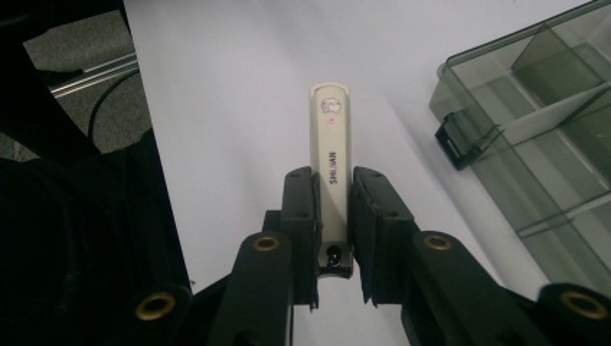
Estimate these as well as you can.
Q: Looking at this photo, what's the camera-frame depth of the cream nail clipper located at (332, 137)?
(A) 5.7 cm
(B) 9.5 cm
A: (B)
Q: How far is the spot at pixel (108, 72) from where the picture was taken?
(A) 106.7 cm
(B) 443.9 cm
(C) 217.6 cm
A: (A)
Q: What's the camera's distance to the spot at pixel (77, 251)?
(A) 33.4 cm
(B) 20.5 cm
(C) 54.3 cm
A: (B)
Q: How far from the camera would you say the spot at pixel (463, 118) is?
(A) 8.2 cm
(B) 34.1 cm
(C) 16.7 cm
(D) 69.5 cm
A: (C)
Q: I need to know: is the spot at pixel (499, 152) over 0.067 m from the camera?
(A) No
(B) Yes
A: (B)
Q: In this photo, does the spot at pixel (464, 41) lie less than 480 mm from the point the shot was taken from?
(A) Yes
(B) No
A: (A)
